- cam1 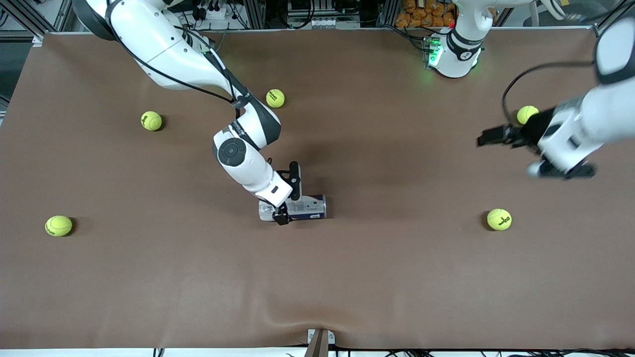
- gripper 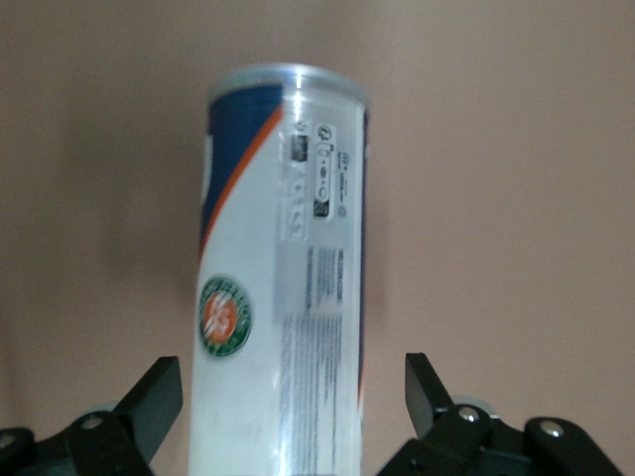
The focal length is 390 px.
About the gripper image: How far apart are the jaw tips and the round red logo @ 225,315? 5.3cm.
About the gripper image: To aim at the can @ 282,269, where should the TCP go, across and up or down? 0.2cm to the left, 5.4cm up.
